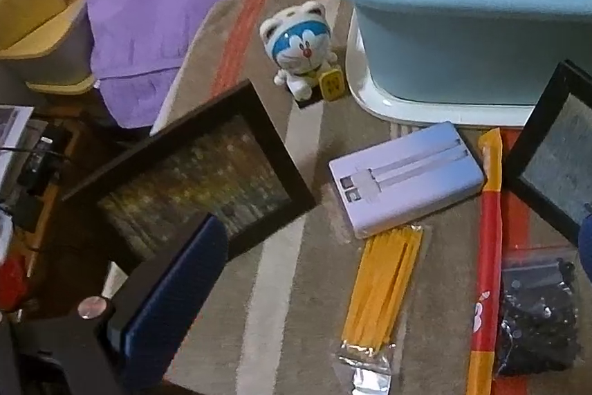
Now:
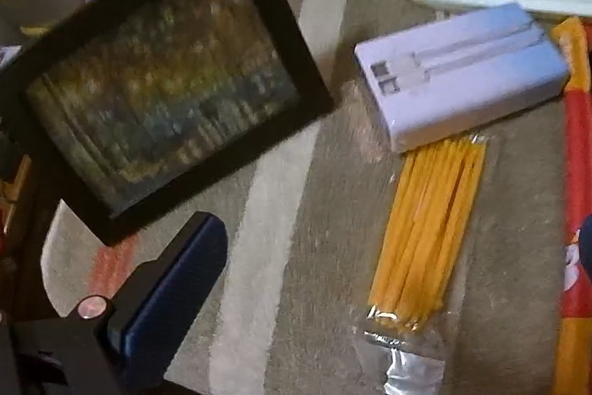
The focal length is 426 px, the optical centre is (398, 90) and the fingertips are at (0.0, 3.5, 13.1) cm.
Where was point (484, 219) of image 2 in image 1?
[419, 283]
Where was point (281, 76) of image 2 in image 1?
[278, 186]
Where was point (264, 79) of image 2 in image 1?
[266, 189]
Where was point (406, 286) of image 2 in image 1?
[366, 327]
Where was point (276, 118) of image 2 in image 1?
[275, 213]
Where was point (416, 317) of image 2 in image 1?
[372, 347]
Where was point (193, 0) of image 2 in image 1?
[215, 142]
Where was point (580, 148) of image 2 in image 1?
[490, 234]
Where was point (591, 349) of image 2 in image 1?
[491, 372]
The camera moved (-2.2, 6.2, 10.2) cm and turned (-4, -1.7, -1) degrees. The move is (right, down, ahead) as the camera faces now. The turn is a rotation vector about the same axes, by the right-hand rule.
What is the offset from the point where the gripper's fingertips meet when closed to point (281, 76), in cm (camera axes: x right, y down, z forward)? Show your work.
In image 1: (278, 186)
Lens distortion: too large to triangulate
Depth by eye ≈ 24.1 cm
Right of the camera ≈ -6.8 cm
Down from the camera ≈ -0.8 cm
Offset = (right, down, depth) − fingertips = (-6.8, -0.8, 24.1) − (0.0, 3.5, 13.1) = (-6.8, -4.3, 11.0) cm
Between the fingers? no
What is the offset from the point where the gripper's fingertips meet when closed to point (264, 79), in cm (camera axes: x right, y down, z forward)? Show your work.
In image 1: (266, 189)
Lens distortion: too large to triangulate
Depth by eye ≈ 23.6 cm
Right of the camera ≈ -7.7 cm
Down from the camera ≈ -0.6 cm
Offset = (right, down, depth) − fingertips = (-7.7, -0.6, 23.6) − (0.0, 3.5, 13.1) = (-7.7, -4.1, 10.5) cm
Between the fingers? no
